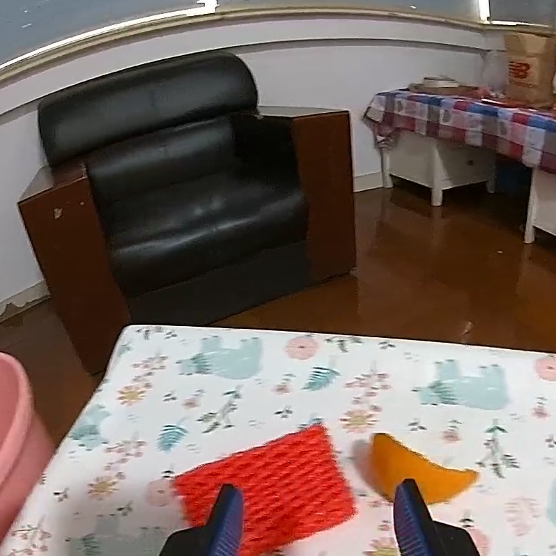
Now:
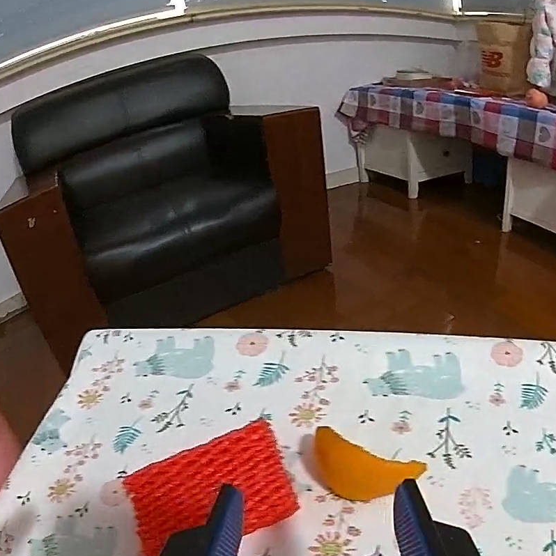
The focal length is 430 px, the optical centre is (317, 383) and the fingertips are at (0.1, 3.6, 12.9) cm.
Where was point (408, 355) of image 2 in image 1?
[456, 366]
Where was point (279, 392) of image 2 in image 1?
[329, 397]
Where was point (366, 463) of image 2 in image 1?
[426, 471]
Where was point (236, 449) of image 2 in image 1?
[293, 453]
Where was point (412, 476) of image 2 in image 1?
[464, 483]
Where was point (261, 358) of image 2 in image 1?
[311, 362]
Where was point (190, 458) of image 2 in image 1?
[244, 461]
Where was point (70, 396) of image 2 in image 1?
[109, 392]
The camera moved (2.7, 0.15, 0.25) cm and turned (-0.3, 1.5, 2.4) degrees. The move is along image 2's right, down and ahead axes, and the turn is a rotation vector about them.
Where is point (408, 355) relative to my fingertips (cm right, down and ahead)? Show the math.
Match in image 1: (456, 366)
Lens distortion: too large to triangulate
Depth: about 29.6 cm
Right of the camera = (x - centre x) * depth / focal length = (408 - 317) * 29.6 / 430 = 6.3 cm
Down from the camera = (y - centre y) * depth / focal length = (355 - 383) * 29.6 / 430 = -1.9 cm
From the fingertips = (right, down, depth) - fingertips = (6.3, -1.9, 29.6) - (0.1, 3.6, 12.9) = (6.2, -5.5, 16.7) cm
If I closed now, would that point be between the fingertips? no
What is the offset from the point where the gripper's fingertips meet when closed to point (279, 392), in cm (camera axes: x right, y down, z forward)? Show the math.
Match in image 1: (329, 397)
Lens distortion: small
With the camera's turn undone = (329, 397) rotated by (0.3, -1.5, -2.4) degrees = (318, 394)
Disparity in x = 318 - 279 = 39 px
Pixels from centre = 318 - 317 = 1 px
Depth = (focal length * move right - pixels from centre * move ahead) / disparity = (430 * 2.7 - 1 * 0.25) / 39 = (1161 - 0.25) / 39 = 1160.75 / 39 = 29.8 cm
Right of the camera = (x - centre x) * depth / focal length = (279 - 317) * 29.8 / 430 = -2.6 cm
Down from the camera = (y - centre y) * depth / focal length = (392 - 383) * 29.8 / 430 = 0.6 cm
From the fingertips = (right, down, depth) - fingertips = (-2.6, 0.6, 29.8) - (0.1, 3.6, 12.9) = (-2.7, -3.0, 16.9) cm
If I closed now, would that point be between the fingertips? no
